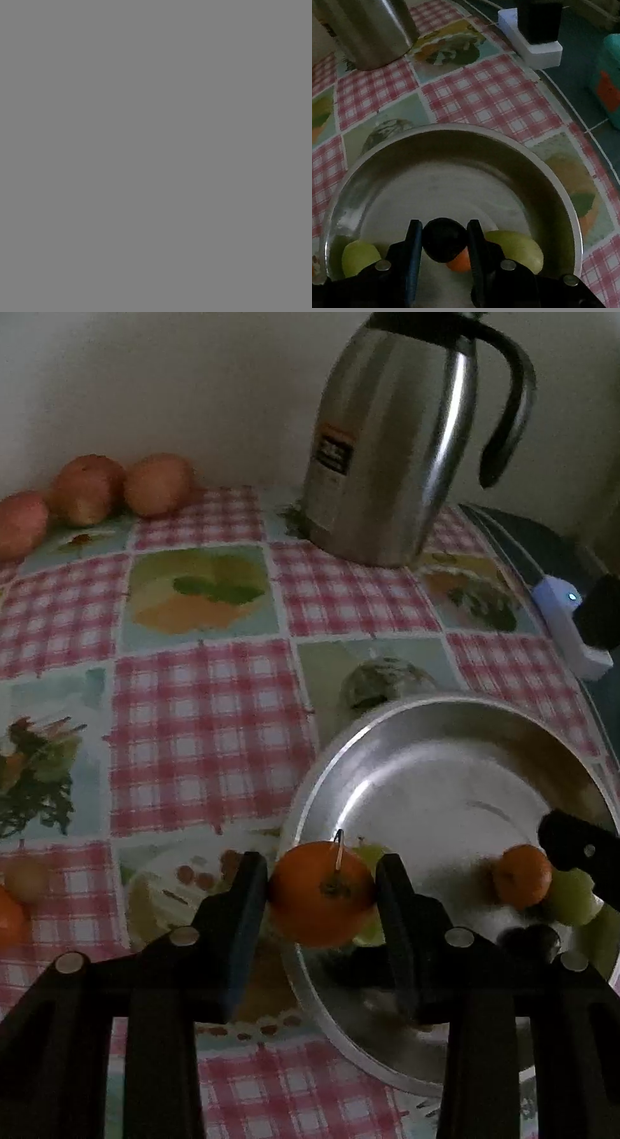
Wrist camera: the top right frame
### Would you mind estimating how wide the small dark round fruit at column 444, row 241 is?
26 mm

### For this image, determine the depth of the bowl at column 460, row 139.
187 mm

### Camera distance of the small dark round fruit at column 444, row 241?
113 mm

